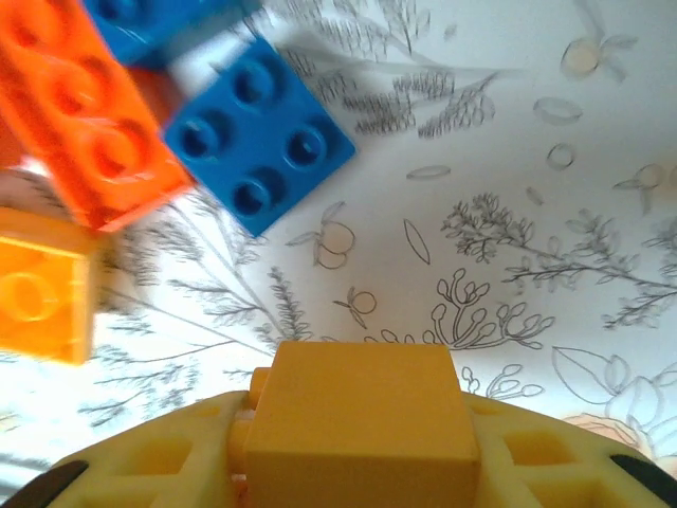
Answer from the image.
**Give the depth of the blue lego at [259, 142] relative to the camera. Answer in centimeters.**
About 8.7 cm

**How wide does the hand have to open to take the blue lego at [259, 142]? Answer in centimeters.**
About 3.0 cm

